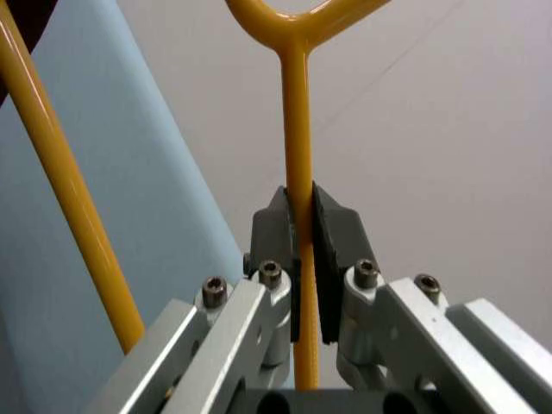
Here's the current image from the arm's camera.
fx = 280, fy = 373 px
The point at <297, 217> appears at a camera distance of 122 millimetres.
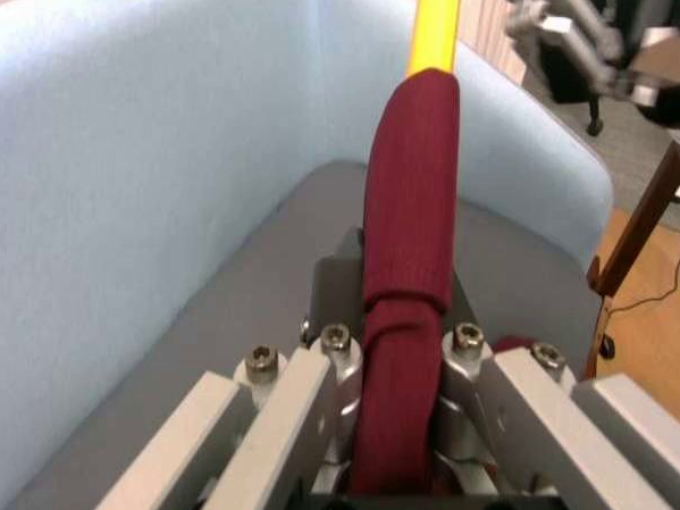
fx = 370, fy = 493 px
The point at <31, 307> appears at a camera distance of 457 millimetres.
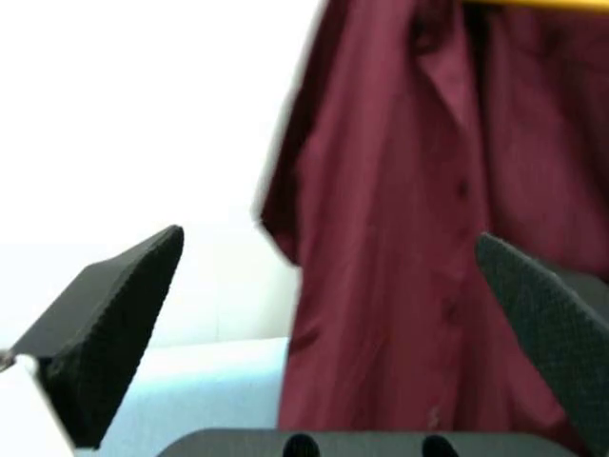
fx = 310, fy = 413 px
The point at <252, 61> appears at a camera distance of 642 millimetres.
